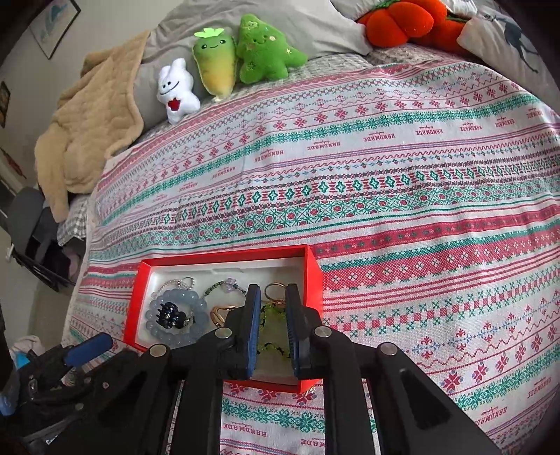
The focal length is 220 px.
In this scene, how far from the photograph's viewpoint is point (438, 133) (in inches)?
7.42

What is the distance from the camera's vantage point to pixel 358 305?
0.521 ft

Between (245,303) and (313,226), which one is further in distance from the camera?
(313,226)

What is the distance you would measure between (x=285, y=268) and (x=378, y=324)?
0.086 m

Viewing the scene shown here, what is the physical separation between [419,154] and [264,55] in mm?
414

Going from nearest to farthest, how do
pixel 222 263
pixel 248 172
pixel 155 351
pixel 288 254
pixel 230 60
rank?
pixel 155 351 < pixel 288 254 < pixel 222 263 < pixel 248 172 < pixel 230 60

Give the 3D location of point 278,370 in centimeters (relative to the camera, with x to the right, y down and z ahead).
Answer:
(0.3, 8.4, 11.7)

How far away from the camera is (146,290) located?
200 mm

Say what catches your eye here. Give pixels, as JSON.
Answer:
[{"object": "green bracelet", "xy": [271, 313]}]

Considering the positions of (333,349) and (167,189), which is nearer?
(333,349)

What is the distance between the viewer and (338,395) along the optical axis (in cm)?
4.7

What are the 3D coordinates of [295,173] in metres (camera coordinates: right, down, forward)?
(0.025, -0.074, 0.243)

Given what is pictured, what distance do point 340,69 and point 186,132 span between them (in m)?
0.348

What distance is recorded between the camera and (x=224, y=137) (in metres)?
0.318

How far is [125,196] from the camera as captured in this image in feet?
1.326

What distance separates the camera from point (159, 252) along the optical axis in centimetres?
26.0

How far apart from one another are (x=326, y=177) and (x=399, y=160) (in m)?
0.091

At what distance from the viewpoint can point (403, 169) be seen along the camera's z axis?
19.7 centimetres
